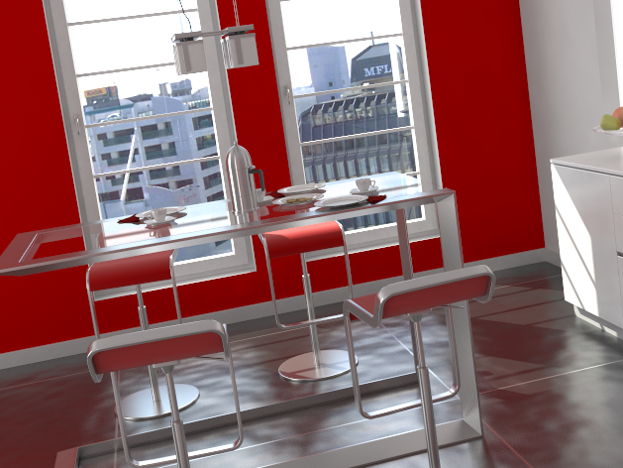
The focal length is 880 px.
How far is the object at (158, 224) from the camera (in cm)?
354.0
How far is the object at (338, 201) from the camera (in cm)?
340.9
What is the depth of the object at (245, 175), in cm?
354.8
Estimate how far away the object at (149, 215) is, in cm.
374.8
